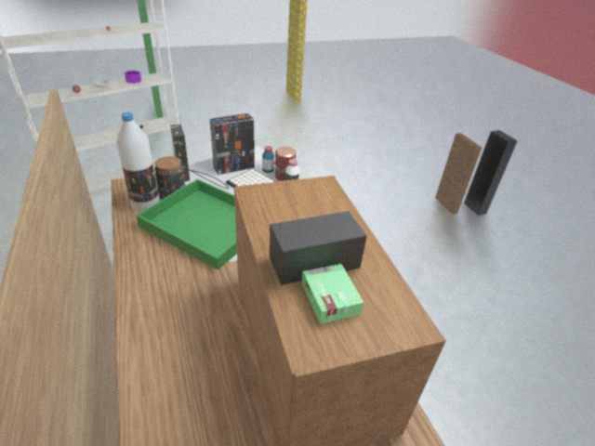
How far is the box at x=232, y=143 away from the can at x=283, y=161?
=> The box at x=232, y=143 and the can at x=283, y=161 are 0.19m apart.
So is the box at x=232, y=143 further from the camera than 0.82m, would you say? Reply YES or NO.
=> YES
Say the depth of the can at x=283, y=161.
=> The estimated depth of the can at x=283, y=161 from the camera is 1.43m.
Of pixel x=416, y=251 and pixel x=282, y=150, which sits deeper in the scene?
=> Between pixel x=416, y=251 and pixel x=282, y=150, the more distant from the lens is pixel x=416, y=251.
How far are pixel x=282, y=150 and pixel x=431, y=340 from each other?
=> The segment joining pixel x=282, y=150 and pixel x=431, y=340 has a length of 0.98m.
Let me know the depth of pixel x=293, y=272.
=> From the lens, pixel x=293, y=272 is about 0.67m away.
So is pixel x=463, y=146 further from the camera than 5.6m, would you say? Reply YES or NO.
=> NO
